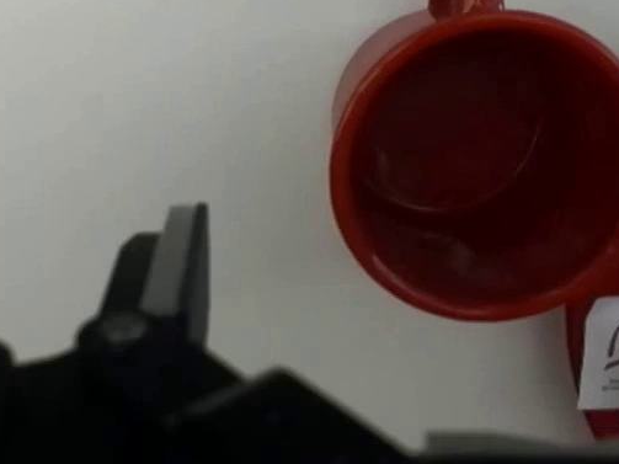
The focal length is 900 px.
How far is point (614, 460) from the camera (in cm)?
9.7
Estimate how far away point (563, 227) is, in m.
0.278
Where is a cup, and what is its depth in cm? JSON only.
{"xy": [491, 148], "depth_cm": 32.4}
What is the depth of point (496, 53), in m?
0.312
